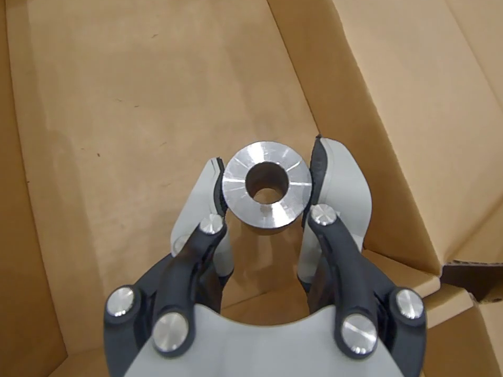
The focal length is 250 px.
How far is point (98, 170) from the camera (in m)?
0.168
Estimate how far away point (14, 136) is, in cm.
16.1
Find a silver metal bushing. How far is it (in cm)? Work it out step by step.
Position in the image: (287, 201)
Opposite edges: (240, 220), (294, 150)
Size in pixels = sqrt((294 - 240)**2 + (220 - 150)**2) = 88 px
Physical size ~ 3.8 cm
Distance from the camera = focal length * physical size / size in pixels = 250 * 3.8 / 88 = 10.8 cm
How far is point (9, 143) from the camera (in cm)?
15.5
